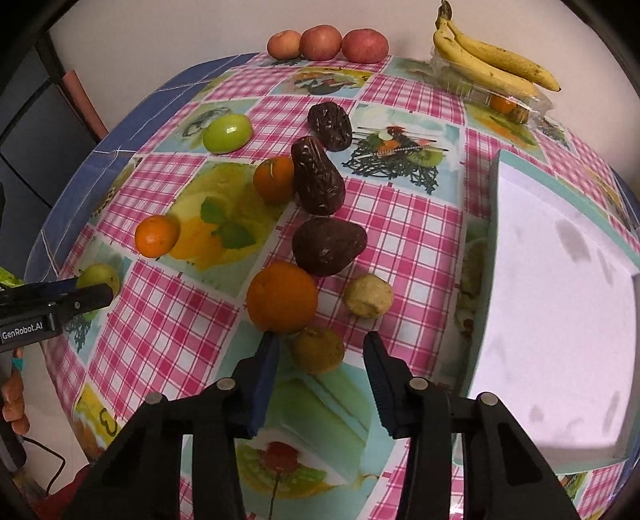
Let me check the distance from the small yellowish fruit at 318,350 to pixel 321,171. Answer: 10.0cm
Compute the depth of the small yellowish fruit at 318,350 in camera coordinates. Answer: 11.4cm
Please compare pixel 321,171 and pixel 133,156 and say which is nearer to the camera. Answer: pixel 321,171
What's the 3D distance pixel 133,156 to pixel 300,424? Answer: 38.8cm
